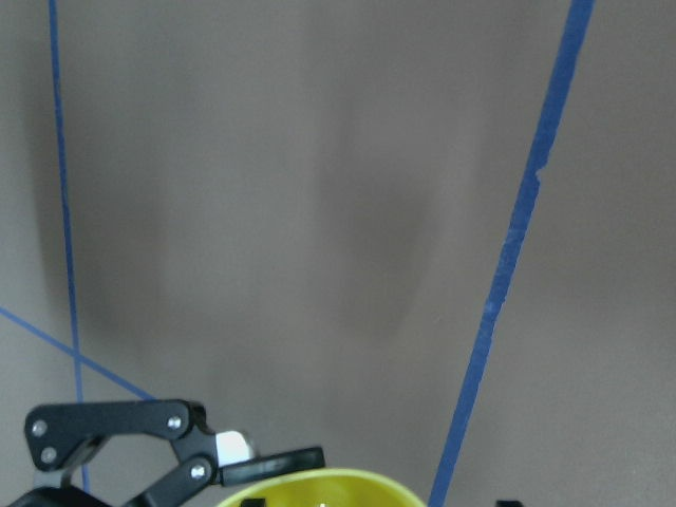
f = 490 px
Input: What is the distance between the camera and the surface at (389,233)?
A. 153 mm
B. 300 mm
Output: B
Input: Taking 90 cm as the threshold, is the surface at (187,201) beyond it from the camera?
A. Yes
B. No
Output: B
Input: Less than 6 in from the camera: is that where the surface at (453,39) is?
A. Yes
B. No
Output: B
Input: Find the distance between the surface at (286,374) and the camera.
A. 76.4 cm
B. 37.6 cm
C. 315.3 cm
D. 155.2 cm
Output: B
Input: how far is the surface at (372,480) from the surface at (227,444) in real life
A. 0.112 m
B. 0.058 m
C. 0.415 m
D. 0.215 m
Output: B
